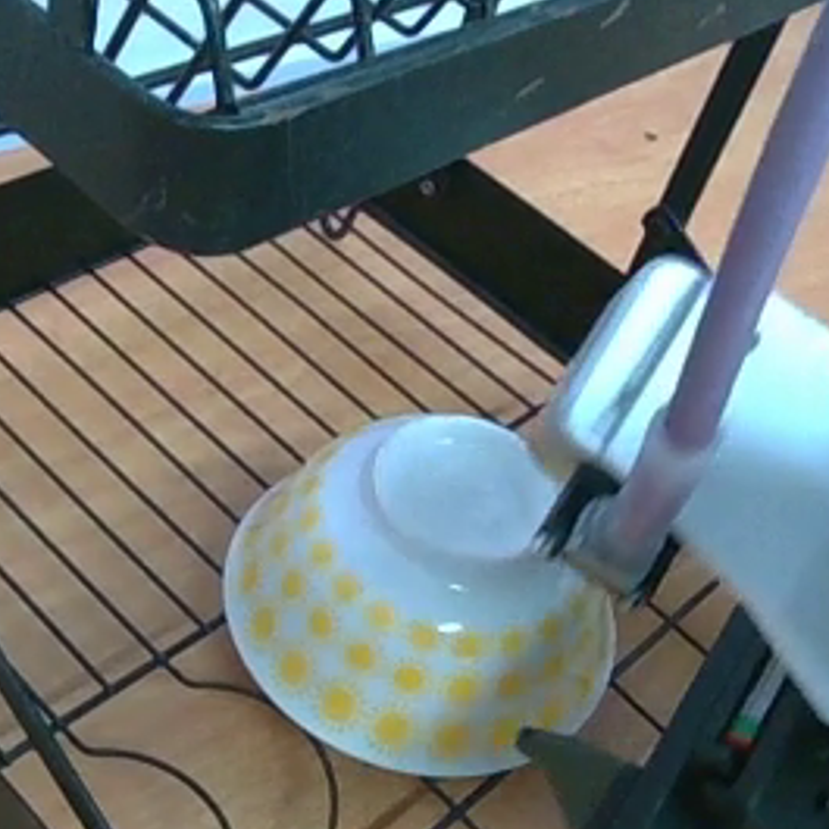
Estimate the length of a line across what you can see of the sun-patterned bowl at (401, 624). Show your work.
Real size ≈ 10.3 cm
Edge pixels: (338, 441), (489, 770)
Apparent size = √((489 - 338)² + (770 - 441)²) = 362 px
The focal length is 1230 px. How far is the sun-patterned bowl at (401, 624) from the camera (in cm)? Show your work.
Distance from the camera = focal length × real size / apparent size = 1230 × 10.3 / 362 = 35.0 cm
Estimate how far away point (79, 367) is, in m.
0.449
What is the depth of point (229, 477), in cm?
43.4
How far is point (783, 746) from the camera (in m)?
0.227
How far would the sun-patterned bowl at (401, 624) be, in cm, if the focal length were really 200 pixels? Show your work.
Distance from the camera = focal length × real size / apparent size = 200 × 10.3 / 362 = 5.7 cm
